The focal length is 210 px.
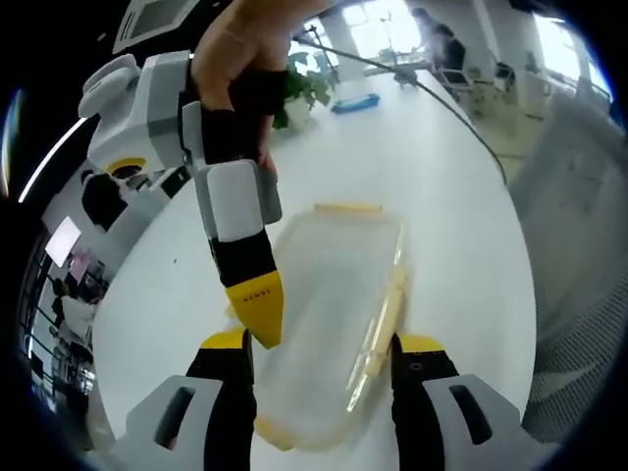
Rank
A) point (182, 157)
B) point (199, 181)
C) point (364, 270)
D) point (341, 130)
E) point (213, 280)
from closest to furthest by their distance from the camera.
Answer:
point (199, 181) → point (182, 157) → point (364, 270) → point (213, 280) → point (341, 130)

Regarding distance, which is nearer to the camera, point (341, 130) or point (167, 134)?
point (167, 134)

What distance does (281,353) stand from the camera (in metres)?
0.193

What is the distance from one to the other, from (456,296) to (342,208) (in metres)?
0.197

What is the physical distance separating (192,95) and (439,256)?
246mm

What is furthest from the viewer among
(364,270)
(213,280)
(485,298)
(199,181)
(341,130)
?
(341,130)

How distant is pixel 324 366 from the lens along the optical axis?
0.169 metres

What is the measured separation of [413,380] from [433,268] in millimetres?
154

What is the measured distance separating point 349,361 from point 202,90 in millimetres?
227

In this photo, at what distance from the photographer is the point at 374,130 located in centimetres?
46.4

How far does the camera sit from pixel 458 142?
310 mm

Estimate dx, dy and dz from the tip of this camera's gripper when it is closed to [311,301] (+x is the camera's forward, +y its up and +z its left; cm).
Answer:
(9.9, -2.0, 0.7)

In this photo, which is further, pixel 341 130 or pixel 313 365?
pixel 341 130

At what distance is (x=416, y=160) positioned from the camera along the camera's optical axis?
320mm

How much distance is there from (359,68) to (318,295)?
439.4cm

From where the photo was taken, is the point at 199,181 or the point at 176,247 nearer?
the point at 199,181

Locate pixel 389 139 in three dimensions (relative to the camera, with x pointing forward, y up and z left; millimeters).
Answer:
(404, 215, -152)

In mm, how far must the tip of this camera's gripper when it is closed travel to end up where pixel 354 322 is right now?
81

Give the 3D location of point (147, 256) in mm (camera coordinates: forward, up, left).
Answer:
(520, -63, 577)

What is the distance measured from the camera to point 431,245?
0.208 m

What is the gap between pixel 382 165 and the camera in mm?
348

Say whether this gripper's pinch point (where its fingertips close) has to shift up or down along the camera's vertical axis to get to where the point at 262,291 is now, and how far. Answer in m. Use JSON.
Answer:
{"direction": "up", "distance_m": 0.023}

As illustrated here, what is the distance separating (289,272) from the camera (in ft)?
0.858

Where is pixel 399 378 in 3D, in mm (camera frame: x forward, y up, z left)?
(68, -59, -33)

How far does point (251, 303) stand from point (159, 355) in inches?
12.83

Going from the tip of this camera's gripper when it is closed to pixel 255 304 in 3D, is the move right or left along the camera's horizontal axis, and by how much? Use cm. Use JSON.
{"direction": "left", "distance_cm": 3.1}

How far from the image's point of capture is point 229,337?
0.091 m
